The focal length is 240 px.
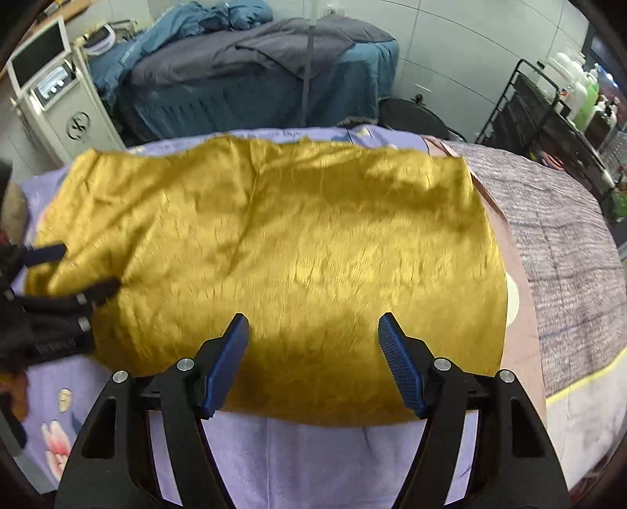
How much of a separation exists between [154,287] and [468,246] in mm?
247

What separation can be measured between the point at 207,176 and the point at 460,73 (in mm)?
1189

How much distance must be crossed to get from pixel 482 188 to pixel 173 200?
407 mm

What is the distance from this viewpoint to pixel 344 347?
0.138 metres

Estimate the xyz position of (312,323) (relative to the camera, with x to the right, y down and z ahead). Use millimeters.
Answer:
(1, 43, 141)

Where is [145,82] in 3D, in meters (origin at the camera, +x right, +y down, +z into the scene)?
(-0.848, -0.873, 0.768)

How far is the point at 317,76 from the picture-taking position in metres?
0.515

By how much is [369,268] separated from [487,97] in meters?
1.192

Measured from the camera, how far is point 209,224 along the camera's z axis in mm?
169

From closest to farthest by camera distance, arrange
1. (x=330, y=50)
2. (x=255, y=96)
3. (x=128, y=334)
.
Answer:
(x=128, y=334)
(x=330, y=50)
(x=255, y=96)

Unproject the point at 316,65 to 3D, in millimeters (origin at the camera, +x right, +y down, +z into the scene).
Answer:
(16, -489, 488)

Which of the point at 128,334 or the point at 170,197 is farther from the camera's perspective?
the point at 170,197

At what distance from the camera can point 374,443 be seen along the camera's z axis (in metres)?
0.160

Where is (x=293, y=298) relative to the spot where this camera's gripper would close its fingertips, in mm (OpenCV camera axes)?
(-12, -8, 17)

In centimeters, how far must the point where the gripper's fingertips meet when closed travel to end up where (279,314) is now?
2.4

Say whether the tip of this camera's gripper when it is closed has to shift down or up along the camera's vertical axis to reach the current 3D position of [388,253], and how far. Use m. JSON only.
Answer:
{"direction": "up", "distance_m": 0.036}

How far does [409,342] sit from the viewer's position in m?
0.083

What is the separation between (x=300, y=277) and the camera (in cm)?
15.1

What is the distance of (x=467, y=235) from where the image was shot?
0.173 metres

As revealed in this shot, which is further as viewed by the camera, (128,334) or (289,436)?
(289,436)

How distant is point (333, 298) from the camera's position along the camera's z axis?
0.484 ft

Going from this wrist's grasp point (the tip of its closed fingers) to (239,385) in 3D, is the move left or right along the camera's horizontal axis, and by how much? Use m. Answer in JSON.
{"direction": "left", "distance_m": 0.048}

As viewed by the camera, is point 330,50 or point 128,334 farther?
point 330,50

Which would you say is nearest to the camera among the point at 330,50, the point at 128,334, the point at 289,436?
the point at 128,334

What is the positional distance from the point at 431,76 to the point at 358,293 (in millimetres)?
1219

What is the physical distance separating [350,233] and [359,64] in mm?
624

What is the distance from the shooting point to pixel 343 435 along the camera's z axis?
0.165 metres
